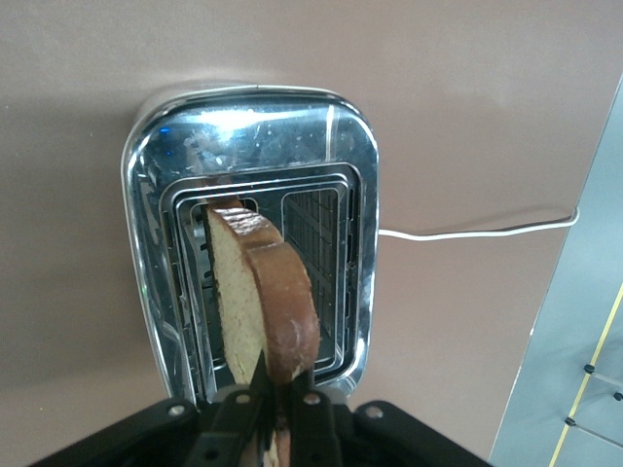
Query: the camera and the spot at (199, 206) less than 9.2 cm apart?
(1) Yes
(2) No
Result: 2
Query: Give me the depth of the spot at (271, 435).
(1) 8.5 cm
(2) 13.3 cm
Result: 2
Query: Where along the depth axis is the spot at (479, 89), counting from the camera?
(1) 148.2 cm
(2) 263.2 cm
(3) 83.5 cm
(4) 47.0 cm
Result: 4
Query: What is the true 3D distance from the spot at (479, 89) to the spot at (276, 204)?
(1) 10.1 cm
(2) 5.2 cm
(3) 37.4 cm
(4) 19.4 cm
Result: 3
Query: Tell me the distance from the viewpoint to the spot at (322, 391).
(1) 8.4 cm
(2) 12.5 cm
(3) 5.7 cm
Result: 2
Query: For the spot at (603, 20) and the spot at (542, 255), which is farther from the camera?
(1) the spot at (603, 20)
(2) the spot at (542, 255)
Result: 2
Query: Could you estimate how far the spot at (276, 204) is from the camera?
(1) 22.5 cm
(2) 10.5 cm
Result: 1
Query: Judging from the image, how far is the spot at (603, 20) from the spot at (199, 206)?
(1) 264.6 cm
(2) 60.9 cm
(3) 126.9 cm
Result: 2
